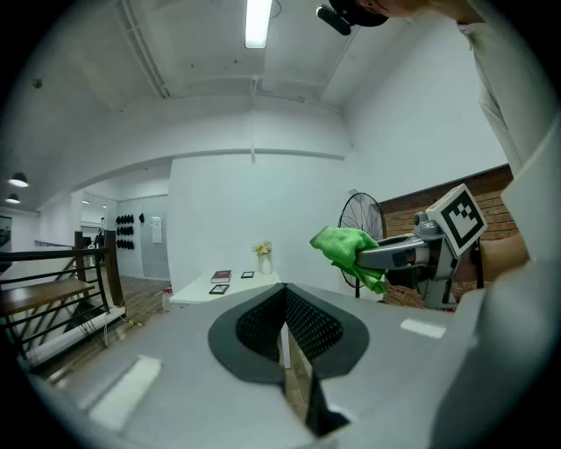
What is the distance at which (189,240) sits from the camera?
1.240 meters

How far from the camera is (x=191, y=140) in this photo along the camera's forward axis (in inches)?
50.19

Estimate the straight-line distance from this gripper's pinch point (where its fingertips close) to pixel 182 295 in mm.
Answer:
1023

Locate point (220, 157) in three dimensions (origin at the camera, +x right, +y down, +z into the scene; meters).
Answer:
(-0.721, -0.762, 1.370)

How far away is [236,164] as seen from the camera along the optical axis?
1.397 m

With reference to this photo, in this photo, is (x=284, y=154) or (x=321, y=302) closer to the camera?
(x=321, y=302)

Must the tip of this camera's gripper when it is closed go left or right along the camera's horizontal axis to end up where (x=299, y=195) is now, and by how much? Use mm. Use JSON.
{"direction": "right", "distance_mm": 188}

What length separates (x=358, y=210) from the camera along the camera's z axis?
1.637m

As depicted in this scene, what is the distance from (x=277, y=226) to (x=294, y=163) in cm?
79.4

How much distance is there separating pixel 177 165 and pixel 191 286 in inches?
53.79

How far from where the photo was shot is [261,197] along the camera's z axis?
141.9cm

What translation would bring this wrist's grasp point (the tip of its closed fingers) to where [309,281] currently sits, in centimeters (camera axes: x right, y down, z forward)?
(30.8, 62.0, 132.2)

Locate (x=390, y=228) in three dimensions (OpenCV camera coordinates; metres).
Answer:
(1.351, 0.073, 1.384)

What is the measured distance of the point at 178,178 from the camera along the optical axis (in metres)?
1.261

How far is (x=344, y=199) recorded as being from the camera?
1616 millimetres

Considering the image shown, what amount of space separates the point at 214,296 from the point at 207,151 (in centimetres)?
149.4

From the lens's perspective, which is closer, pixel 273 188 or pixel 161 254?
pixel 273 188

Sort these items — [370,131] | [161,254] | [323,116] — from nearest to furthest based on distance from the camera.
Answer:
[370,131], [323,116], [161,254]

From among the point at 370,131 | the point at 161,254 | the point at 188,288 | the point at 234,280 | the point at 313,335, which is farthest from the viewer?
the point at 161,254

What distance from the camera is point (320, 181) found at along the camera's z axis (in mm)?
1570

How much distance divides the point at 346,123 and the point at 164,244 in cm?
459.6

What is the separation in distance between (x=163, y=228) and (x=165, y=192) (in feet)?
2.960

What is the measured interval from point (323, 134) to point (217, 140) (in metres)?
1.389

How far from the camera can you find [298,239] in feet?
4.772

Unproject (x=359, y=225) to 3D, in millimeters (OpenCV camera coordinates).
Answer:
(1036, 43, 1622)

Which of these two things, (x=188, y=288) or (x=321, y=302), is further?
(x=188, y=288)

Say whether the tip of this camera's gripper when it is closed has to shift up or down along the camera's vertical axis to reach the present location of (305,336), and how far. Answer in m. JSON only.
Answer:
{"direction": "down", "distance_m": 0.026}
